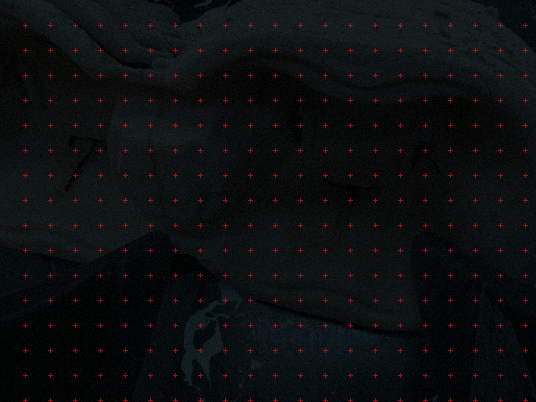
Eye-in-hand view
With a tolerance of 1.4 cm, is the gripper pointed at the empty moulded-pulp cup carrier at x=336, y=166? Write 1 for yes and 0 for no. 0
